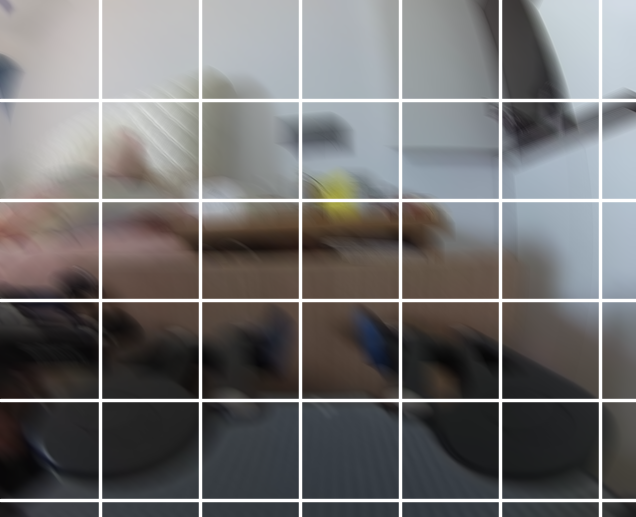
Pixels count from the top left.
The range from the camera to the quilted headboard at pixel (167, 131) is 747 mm.
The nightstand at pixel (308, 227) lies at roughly 381 mm from the camera.
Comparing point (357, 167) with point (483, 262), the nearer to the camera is point (483, 262).
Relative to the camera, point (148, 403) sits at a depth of 50 mm.
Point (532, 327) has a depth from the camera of 572 mm.
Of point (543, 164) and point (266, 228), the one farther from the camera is point (543, 164).
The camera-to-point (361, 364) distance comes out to 154 mm.
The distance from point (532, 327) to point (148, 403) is 776 mm.
